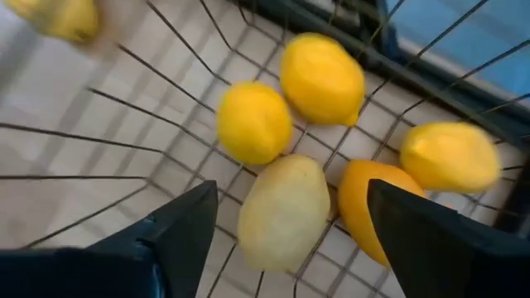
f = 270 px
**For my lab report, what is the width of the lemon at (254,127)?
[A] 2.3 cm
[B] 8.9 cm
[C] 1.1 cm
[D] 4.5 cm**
D

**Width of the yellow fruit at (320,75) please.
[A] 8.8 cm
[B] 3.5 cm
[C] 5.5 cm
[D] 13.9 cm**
C

